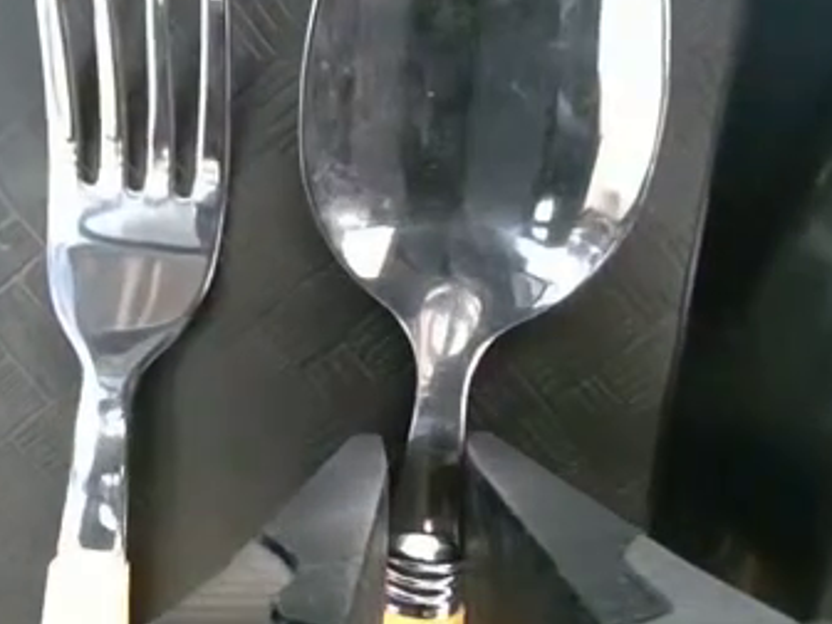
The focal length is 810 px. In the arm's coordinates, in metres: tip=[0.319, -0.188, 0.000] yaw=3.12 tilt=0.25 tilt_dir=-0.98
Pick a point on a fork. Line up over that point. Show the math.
Fork: at (122, 179)
Where the gripper would land: (429, 466)
Gap right in the image ≈ -0.041 m
Gap up in the image ≈ 0.038 m
Image right, in the arm's axes = (cos(yaw), sin(yaw)) = (cos(3.12), sin(3.12)) = (-1.000, 0.022)
Image up, in the arm's axes = (-sin(yaw), cos(yaw)) = (-0.022, -1.000)
Move = gap right × image right + gap up × image up = -0.041 × (-1.000, 0.022) + 0.038 × (-0.022, -1.000) = (0.040, -0.039) m
Target = tip + move = (0.319, -0.188) + (0.040, -0.039) = (0.359, -0.227) m
Distance to move = √(0.040² + (-0.039)²) = 0.056 m
Lined up before moving (within 0.02 m)? 0.056 ≥ 0.02, so no
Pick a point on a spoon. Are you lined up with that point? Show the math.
Spoon: at (481, 107)
Where the gripper would land: (429, 466)
Gap right in the image ≈ 0.005 m
Gap up in the image ≈ 0.046 m
Image right, in the arm's axes = (cos(yaw), sin(yaw)) = (cos(3.12), sin(3.12)) = (-1.000, 0.022)
Image up, in the arm's axes = (-sin(yaw), cos(yaw)) = (-0.022, -1.000)
Move = gap right × image right + gap up × image up = 0.005 × (-1.000, 0.022) + 0.046 × (-0.022, -1.000) = (-0.006, -0.046) m
Target = tip + move = (0.319, -0.188) + (-0.006, -0.046) = (0.313, -0.234) m
Distance to move = √((-0.006)² + (-0.046)²) = 0.046 m
Lined up (within 0.02 m)? 0.046 ≥ 0.02, so no
